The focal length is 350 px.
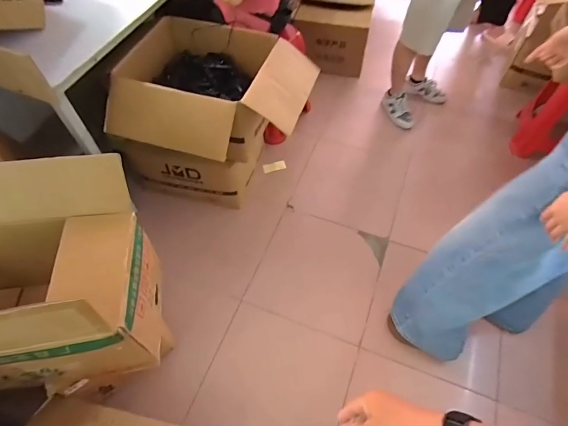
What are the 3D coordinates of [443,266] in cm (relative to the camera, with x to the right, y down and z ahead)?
(46.8, 15.9, 104.2)

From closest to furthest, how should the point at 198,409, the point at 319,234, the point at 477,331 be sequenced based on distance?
the point at 198,409 → the point at 477,331 → the point at 319,234

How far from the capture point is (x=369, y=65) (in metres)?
2.197

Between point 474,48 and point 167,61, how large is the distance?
6.162 ft

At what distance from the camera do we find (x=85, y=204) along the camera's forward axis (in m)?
1.017

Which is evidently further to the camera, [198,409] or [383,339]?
[383,339]

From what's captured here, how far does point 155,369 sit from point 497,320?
1.289 meters

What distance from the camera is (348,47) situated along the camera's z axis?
206.7 cm

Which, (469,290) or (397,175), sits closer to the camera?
(469,290)

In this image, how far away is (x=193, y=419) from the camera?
45.82 inches

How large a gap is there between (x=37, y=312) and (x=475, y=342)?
136.8 centimetres

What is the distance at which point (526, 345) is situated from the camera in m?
1.336

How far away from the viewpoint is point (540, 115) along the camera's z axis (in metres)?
1.692

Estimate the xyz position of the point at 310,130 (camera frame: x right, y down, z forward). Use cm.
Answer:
(15.0, -46.8, 200.0)

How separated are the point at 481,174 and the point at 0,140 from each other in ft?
7.778

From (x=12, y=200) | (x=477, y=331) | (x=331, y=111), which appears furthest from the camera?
(x=331, y=111)

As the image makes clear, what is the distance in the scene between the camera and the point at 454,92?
241.2cm

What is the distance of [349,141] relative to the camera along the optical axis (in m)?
1.981

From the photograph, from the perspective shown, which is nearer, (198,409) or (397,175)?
(198,409)

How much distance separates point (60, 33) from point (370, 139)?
4.882 feet

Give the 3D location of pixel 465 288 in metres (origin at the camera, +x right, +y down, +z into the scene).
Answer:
(0.517, 0.217, 1.012)

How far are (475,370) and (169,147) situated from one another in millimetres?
1372

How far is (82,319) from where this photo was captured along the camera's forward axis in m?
0.676
